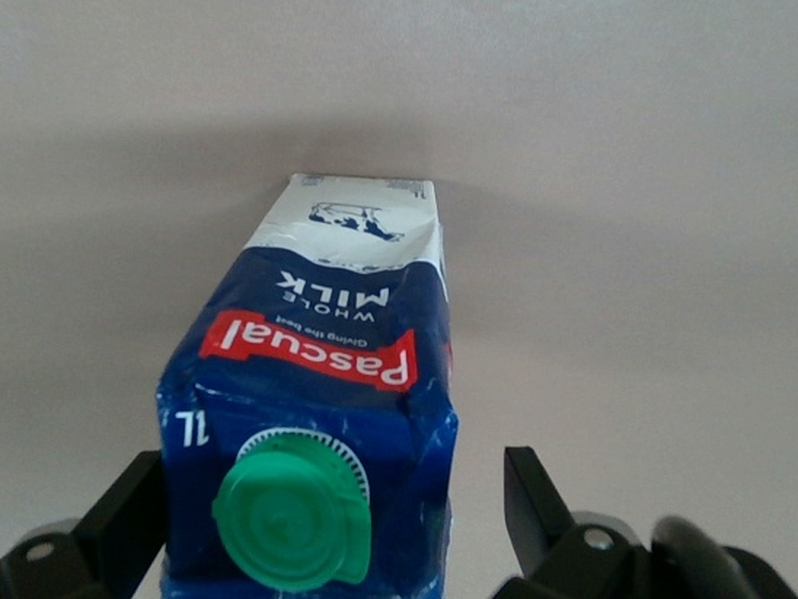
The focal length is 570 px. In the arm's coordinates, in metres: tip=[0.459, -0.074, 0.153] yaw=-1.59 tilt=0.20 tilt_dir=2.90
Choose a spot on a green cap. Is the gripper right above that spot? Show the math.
Green cap: at (291, 515)
Where the gripper would land: (337, 456)
Gap right in the image: about -0.004 m
Gap up in the image: about 0.020 m, after correcting for the viewing angle (in raw pixels, the point is below the landing spot)
Image right, in the arm's axes = (cos(yaw), sin(yaw)) = (cos(-1.59), sin(-1.59)) = (-0.019, -1.000)
Image up, in the arm's axes = (-sin(yaw), cos(yaw)) = (1.000, -0.019)
Move = gap right * image right + gap up * image up = -0.004 * (-0.019, -1.000) + 0.020 * (1.000, -0.019) = (0.020, 0.004) m
New position = tip + move = (0.459, -0.074) + (0.020, 0.004) = (0.479, -0.070) m
Distance to move = sqrt(0.020^2 + 0.004^2) = 0.02040 m
Lined up (within 0.02 m)? 0.02040 >= 0.02, so no
